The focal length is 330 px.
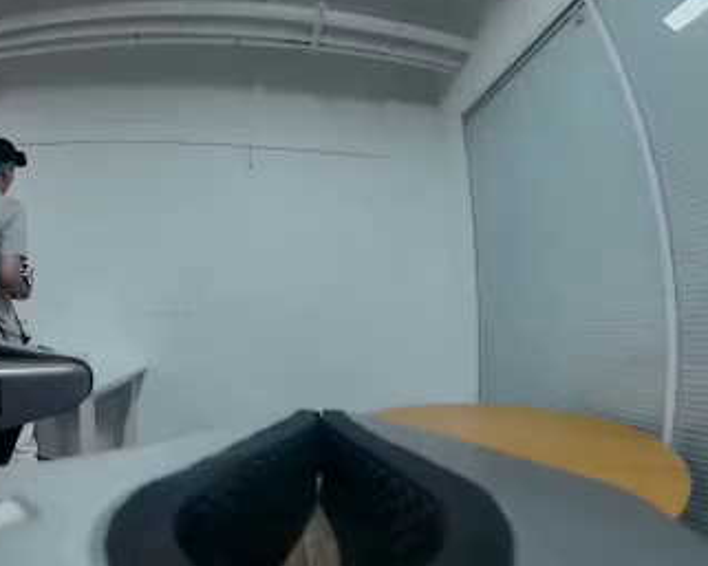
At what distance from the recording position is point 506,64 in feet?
5.100

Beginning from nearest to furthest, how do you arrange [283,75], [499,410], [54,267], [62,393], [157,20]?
1. [62,393]
2. [499,410]
3. [157,20]
4. [54,267]
5. [283,75]

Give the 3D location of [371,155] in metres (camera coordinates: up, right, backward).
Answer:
(0.886, 0.133, -2.208)

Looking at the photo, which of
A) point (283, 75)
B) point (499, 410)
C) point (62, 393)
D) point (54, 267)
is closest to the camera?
point (62, 393)

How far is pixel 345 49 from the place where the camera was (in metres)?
1.854

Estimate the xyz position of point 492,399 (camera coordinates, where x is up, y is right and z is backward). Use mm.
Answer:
(-642, 761, -1743)

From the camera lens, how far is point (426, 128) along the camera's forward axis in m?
2.336

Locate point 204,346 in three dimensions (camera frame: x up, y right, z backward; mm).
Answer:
(-387, -868, -1820)

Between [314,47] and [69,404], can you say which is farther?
[314,47]

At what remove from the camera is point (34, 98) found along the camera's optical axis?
1640mm

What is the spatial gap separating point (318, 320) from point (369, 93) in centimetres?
172.0

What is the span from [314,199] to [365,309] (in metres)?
0.772

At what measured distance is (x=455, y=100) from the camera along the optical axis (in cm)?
213.7

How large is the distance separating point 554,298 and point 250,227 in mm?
1680

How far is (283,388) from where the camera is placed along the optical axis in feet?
6.216

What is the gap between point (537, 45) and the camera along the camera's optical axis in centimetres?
133.9

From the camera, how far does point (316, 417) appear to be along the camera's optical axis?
0.355ft

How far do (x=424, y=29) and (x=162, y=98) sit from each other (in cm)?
184.6

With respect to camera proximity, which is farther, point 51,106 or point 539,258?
point 51,106

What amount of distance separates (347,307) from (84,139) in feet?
7.054

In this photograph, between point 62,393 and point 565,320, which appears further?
point 565,320

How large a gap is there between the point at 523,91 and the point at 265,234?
65.88 inches

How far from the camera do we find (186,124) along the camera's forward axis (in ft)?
6.327
